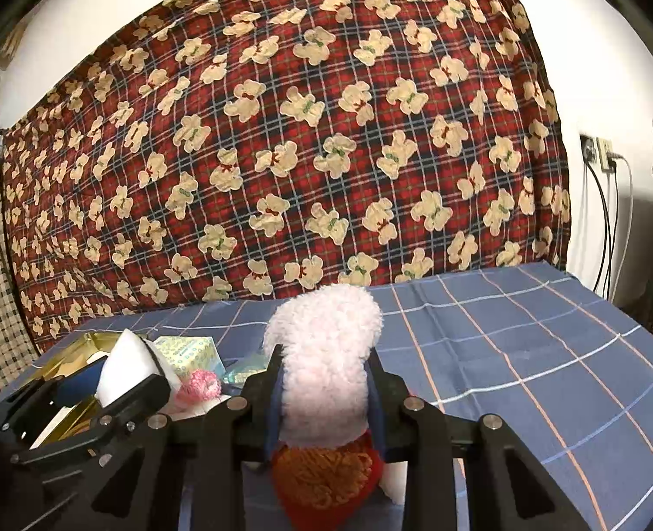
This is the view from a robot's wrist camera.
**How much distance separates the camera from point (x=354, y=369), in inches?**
Roughly 3.6in.

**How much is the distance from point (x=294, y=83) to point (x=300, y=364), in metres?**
Roughly 0.439m.

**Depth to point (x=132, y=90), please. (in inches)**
Depth: 14.5in.

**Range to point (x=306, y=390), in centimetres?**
8.8cm or so.

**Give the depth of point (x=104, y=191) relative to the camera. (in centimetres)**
Around 41.2cm.

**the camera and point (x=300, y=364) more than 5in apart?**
No

